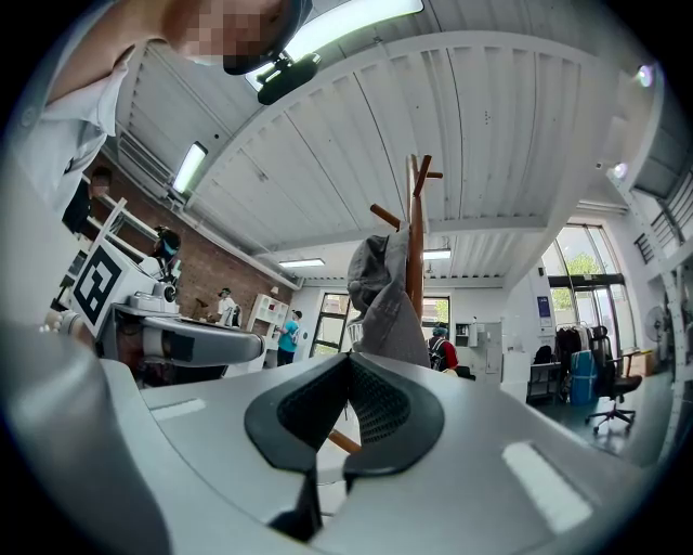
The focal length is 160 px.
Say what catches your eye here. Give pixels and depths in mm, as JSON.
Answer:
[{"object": "cap", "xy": [384, 295], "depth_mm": 188}, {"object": "pole", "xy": [414, 244], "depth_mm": 287}]

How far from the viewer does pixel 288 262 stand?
10.860 ft

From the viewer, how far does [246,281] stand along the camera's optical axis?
404.9 cm

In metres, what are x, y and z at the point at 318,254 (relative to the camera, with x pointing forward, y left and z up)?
(3.543, 0.632, 0.458)

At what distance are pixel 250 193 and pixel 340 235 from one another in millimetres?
1640

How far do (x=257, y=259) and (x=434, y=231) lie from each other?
416.2 centimetres

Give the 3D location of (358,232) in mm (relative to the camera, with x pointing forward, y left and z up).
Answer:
(2600, -183, 690)

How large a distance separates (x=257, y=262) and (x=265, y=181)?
2.555 metres

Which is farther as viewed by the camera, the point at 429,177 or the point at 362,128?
the point at 362,128

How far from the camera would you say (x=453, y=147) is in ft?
3.820

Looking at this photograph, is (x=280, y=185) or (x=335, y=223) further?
(x=335, y=223)

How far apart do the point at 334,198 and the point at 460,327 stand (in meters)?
3.341

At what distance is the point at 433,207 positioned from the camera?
1.899 metres

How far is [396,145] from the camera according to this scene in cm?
132.1

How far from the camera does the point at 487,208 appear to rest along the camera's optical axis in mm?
1639

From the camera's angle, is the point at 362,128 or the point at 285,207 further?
the point at 285,207

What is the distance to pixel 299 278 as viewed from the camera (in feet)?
16.536

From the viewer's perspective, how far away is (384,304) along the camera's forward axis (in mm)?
184
